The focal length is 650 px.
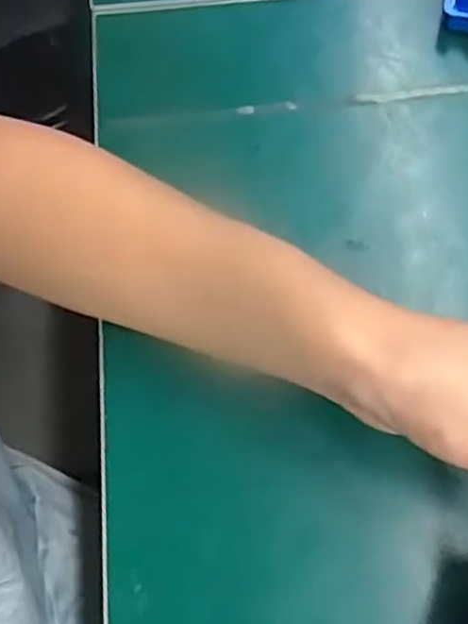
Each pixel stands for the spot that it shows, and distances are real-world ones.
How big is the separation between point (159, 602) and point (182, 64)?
294mm

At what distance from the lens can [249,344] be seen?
0.278 m

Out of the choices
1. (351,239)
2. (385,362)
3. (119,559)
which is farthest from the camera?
(351,239)

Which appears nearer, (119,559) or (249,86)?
(119,559)

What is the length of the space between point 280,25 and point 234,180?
0.104 m

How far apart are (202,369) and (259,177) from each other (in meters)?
0.115

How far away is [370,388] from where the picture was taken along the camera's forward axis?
0.771 ft

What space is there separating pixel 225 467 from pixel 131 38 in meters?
0.262

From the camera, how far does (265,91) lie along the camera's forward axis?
37.8 centimetres

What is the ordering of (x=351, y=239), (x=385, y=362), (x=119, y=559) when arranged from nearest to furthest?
1. (x=385, y=362)
2. (x=119, y=559)
3. (x=351, y=239)

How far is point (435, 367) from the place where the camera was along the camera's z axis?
22.1cm

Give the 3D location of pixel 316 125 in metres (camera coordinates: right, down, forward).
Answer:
(0.049, -0.107, 0.371)

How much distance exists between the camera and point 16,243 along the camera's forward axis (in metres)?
0.313

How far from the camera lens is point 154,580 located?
0.304 metres

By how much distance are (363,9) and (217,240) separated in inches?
8.11

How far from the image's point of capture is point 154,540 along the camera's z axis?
12.28 inches

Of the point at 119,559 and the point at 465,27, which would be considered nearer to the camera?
the point at 119,559

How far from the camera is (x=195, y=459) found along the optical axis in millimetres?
324

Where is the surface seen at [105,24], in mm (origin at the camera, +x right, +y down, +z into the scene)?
(-75, -173, 410)

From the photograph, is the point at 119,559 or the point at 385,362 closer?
the point at 385,362

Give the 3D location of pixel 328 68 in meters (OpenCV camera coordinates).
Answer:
(0.057, -0.143, 0.380)

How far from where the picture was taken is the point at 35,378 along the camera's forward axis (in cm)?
115.7

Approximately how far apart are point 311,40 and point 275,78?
3.3 cm
